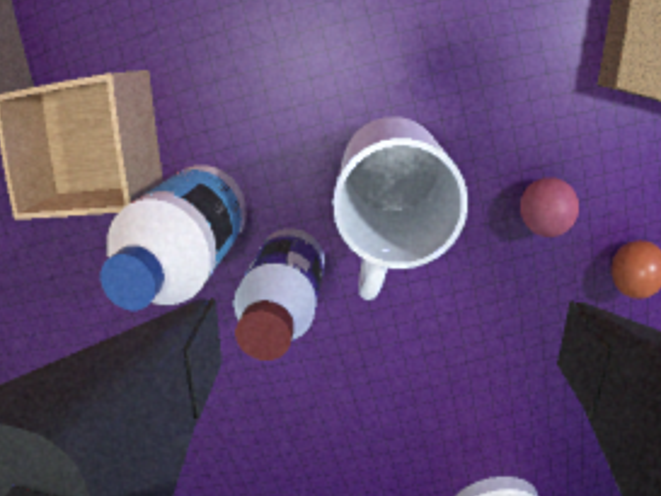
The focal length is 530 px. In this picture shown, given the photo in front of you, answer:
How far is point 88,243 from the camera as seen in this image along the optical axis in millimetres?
386

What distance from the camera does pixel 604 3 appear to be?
29.8 centimetres

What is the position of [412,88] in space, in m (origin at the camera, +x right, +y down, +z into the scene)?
(0.053, -0.103, 0.330)

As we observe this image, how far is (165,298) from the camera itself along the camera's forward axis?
279mm

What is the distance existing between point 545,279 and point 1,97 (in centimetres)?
40.1

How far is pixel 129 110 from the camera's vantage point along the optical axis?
30.9cm

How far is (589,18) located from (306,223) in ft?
0.80

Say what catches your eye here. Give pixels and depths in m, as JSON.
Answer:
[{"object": "bottle", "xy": [279, 293], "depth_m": 0.288}, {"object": "mug", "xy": [398, 199], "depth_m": 0.353}, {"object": "bin", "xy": [78, 146], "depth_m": 0.357}, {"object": "ball", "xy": [548, 206], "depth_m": 0.313}]

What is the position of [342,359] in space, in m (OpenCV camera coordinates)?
(0.009, 0.086, 0.404)

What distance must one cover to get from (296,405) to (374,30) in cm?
29.2

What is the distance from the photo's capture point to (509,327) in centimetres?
38.5

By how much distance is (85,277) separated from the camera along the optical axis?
15.63 inches

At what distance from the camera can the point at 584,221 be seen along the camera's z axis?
35.2 centimetres

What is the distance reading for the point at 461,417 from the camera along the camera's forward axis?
41.7 centimetres
